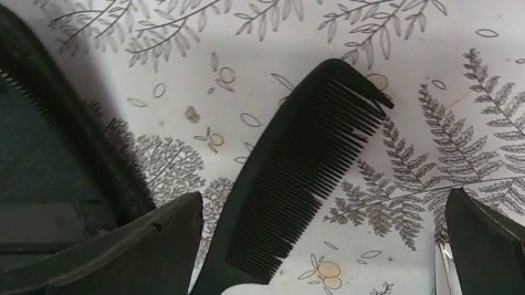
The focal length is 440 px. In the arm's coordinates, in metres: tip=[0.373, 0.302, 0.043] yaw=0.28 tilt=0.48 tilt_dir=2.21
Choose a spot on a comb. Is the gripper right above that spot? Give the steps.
Comb: pixel (295, 177)
Going straight down, the gripper lands at: (337, 169)
Error right in the picture ≈ -0.017 m
Error up in the picture ≈ -0.005 m
Picture right, in the arm's axes = (cos(yaw), sin(yaw)) = (cos(0.28), sin(0.28)) = (0.961, 0.276)
Picture up, in the arm's axes = (-sin(yaw), cos(yaw)) = (-0.276, 0.961)
Move = error right × picture right + error up × picture up = -0.017 × (0.961, 0.276) + (-0.005) × (-0.276, 0.961) = (-0.015, -0.009) m
Target = tip + move = (0.373, 0.302) + (-0.015, -0.009) = (0.358, 0.293) m
Distance to move = √((-0.015)² + (-0.009)²) = 0.017 m
Lined up (within 0.02 m)? 0.017 < 0.02, so yes
